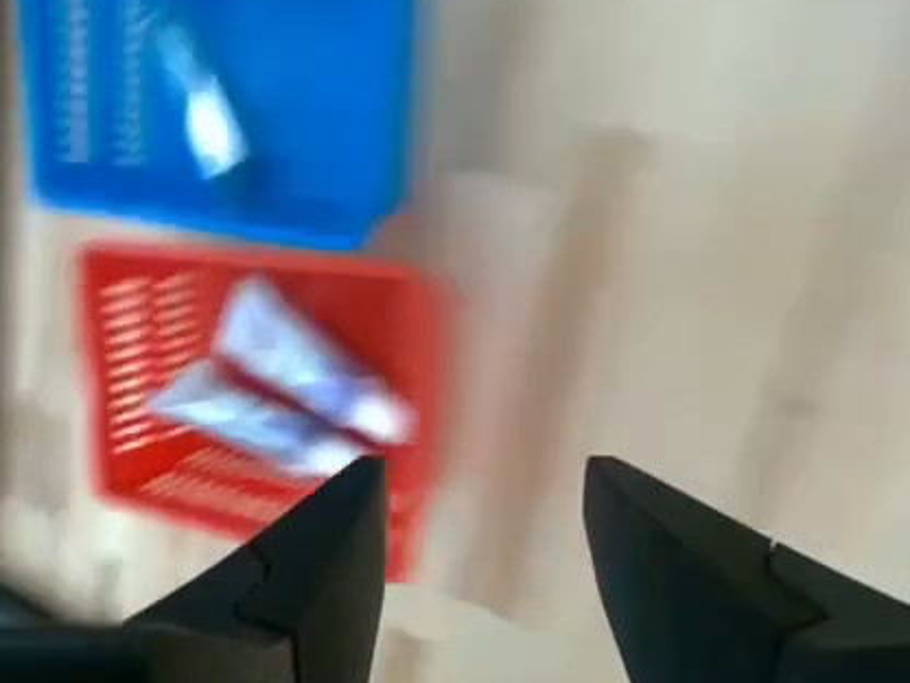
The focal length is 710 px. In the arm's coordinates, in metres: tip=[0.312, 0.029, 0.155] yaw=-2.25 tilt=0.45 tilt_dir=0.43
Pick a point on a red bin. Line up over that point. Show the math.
Red bin: at (197, 331)
Spot straight below the gripper: (635, 361)
Gap right in the picture: about -0.191 m
Gap up in the picture: about 0.005 m
Picture right, in the arm's axes = (cos(yaw), sin(yaw)) = (cos(-2.25), sin(-2.25)) = (-0.628, -0.778)
Picture up, in the arm's axes = (-sin(yaw), cos(yaw)) = (0.778, -0.628)
Move = gap right * picture right + gap up * picture up = -0.191 * (-0.628, -0.778) + 0.005 * (0.778, -0.628) = (0.124, 0.145) m
New position = tip + move = (0.312, 0.029) + (0.124, 0.145) = (0.436, 0.174) m
Length of the move = sqrt(0.124^2 + 0.145^2) = 0.191 m
Lined up to begin with (within 0.02 m)? 0.191 >= 0.02, so no
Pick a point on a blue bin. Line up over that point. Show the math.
Blue bin: at (224, 93)
Spot straight below the gripper: (635, 361)
Gap right in the picture: about -0.169 m
Gap up in the picture: about 0.106 m
Picture right, in the arm's axes = (cos(yaw), sin(yaw)) = (cos(-2.25), sin(-2.25)) = (-0.628, -0.778)
Picture up, in the arm's axes = (-sin(yaw), cos(yaw)) = (0.778, -0.628)
Move = gap right * picture right + gap up * picture up = -0.169 * (-0.628, -0.778) + 0.106 * (0.778, -0.628) = (0.189, 0.065) m
New position = tip + move = (0.312, 0.029) + (0.189, 0.065) = (0.501, 0.094) m
Length of the move = sqrt(0.189^2 + 0.065^2) = 0.200 m
Lined up to begin with (within 0.02 m)? 0.200 >= 0.02, so no
